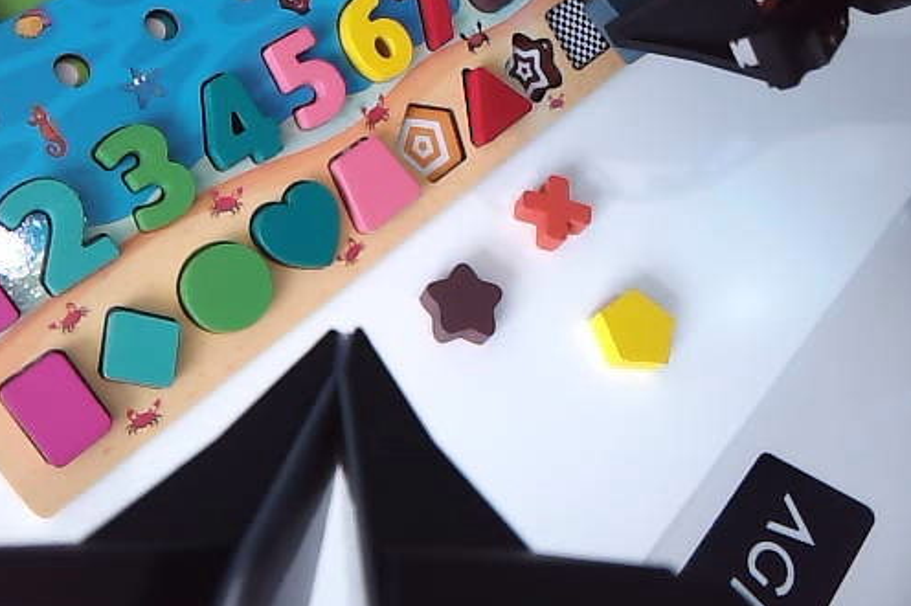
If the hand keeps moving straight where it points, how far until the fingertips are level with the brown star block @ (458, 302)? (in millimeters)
183 mm ahead.
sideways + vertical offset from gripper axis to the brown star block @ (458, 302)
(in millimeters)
Move the gripper 27 mm to the right and 109 mm down.
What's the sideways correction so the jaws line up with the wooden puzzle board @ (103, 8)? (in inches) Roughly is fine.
Best guess: 4 in to the left.
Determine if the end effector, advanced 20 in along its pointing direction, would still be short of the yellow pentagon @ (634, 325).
no
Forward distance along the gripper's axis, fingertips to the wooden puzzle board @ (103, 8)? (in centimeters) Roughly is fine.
About 20 cm along the axis.
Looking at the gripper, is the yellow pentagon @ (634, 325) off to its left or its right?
For the yellow pentagon @ (634, 325), it's right.
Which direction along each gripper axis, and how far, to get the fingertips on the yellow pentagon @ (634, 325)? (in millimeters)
The TCP reaches the yellow pentagon @ (634, 325) after a tool-frame translation of 106 mm to the right, 129 mm down and 199 mm forward.
